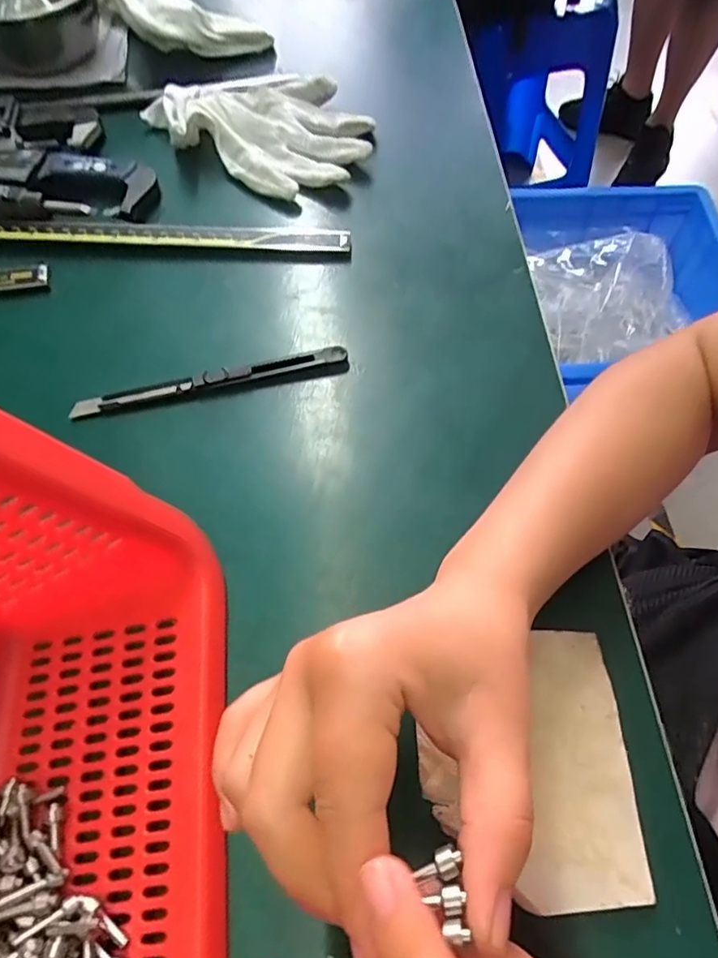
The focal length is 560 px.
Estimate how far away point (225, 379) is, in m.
0.310
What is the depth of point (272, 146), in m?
0.377
